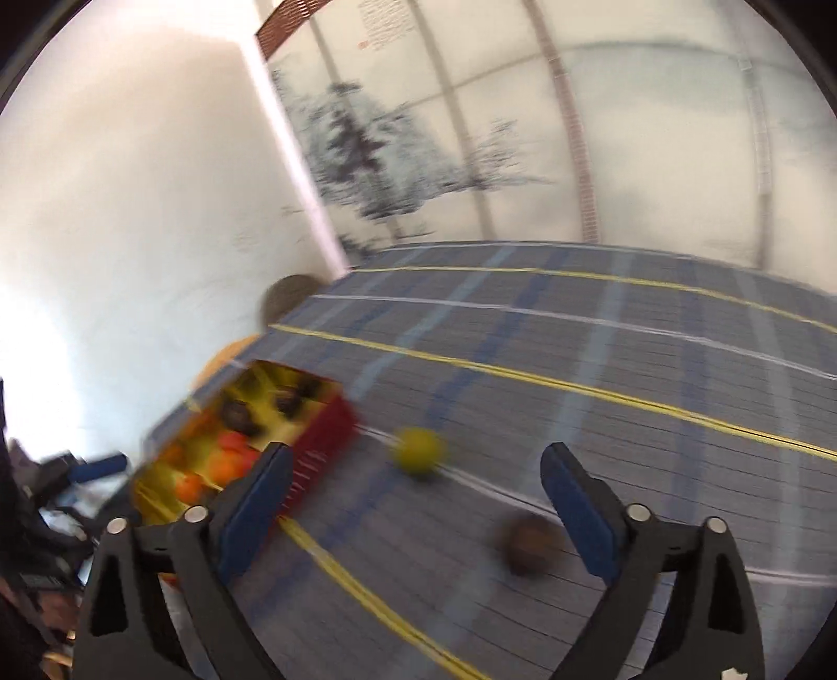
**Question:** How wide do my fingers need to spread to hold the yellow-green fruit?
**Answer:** roughly 1.4 in

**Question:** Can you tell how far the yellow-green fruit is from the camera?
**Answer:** Somewhere near 8.3 in.

